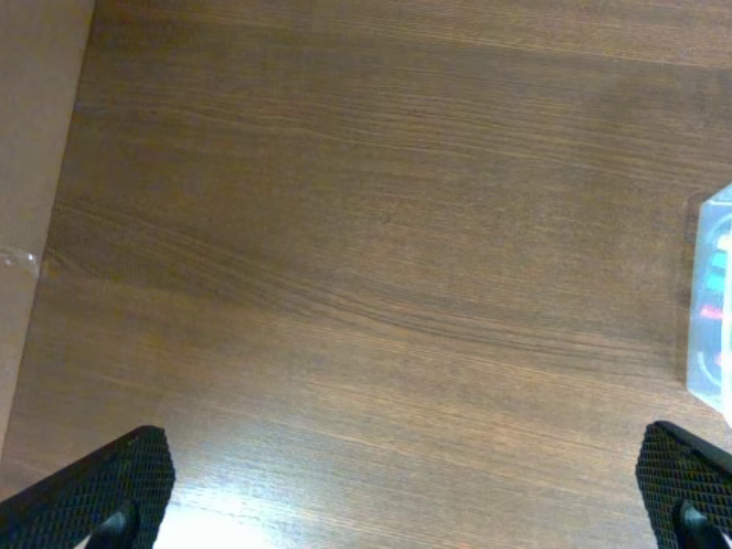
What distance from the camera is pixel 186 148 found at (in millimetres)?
518

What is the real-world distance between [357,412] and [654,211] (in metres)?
0.313

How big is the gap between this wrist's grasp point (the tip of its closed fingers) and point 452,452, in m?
0.359

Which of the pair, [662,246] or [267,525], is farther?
[267,525]

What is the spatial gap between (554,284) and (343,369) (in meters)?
0.203

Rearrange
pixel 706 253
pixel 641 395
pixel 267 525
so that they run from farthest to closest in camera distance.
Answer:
pixel 267 525 → pixel 641 395 → pixel 706 253

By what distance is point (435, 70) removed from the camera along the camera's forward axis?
45.8cm

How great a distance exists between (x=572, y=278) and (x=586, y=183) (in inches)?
3.28

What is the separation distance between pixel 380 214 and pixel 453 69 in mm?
151

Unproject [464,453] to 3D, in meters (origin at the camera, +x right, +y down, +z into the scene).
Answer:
(0.086, 0.156, 0.423)

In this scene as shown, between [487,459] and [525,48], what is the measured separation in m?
0.369

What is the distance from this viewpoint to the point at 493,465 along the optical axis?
0.416 meters

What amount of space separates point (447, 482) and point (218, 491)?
0.217 metres

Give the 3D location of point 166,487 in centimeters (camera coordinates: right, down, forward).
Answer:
(-3.8, 4.1, 9.9)

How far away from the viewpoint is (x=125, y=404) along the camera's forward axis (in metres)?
0.512

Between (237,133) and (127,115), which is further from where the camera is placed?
(127,115)

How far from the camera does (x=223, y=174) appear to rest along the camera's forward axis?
505mm

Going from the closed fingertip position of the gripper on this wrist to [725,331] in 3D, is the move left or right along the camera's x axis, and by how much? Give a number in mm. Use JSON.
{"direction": "right", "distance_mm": 221}

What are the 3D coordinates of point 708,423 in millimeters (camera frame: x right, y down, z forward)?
(277, 121, 375)

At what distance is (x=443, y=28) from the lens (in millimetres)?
459

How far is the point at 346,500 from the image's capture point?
0.447 metres

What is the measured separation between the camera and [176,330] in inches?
19.85

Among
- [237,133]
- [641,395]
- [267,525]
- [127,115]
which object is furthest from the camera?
[127,115]

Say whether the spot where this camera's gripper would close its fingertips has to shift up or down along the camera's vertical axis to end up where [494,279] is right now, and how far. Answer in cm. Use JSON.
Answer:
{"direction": "up", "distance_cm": 2.9}

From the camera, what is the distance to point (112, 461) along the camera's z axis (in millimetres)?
81

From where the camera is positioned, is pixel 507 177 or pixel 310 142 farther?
pixel 310 142

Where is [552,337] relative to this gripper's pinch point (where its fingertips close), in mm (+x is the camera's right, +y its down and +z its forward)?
(153, 20, 317)
